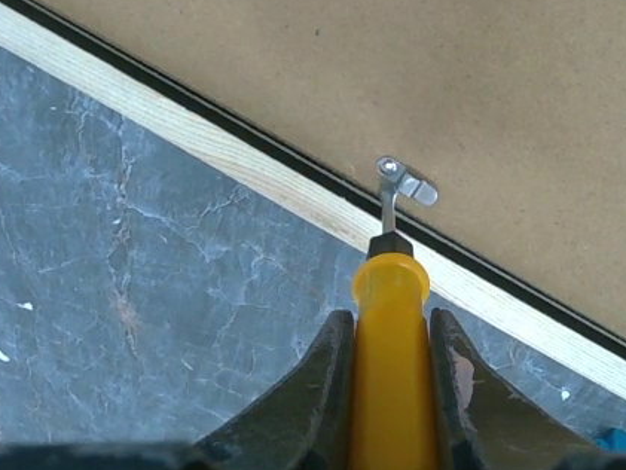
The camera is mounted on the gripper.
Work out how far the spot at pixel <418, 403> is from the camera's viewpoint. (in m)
The camera is 0.111 m from the spot at pixel <418, 403>.
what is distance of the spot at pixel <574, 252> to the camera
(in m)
The depth is 0.207 m.
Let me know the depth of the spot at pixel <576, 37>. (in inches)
About 6.8 in from the camera.
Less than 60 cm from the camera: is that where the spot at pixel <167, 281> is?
Yes.
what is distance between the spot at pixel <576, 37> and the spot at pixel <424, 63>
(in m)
Straight line: 0.045 m.
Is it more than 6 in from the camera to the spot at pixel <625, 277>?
Yes.
